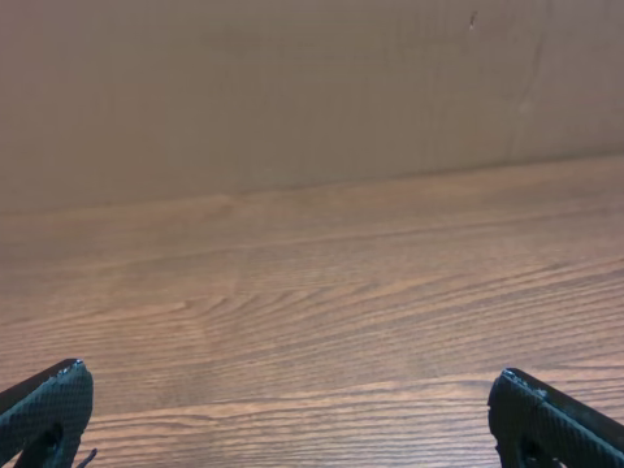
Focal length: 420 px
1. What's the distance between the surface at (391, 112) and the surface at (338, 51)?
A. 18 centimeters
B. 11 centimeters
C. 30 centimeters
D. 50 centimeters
B
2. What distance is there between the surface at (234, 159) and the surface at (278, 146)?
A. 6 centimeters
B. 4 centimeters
A
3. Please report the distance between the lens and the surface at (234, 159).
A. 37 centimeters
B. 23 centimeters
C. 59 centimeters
C
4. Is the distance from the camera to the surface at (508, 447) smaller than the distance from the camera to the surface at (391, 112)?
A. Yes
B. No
A
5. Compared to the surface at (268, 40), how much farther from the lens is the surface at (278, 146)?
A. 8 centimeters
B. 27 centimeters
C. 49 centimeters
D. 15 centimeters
A
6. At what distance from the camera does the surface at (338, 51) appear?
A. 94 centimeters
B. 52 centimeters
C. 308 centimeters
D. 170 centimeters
B
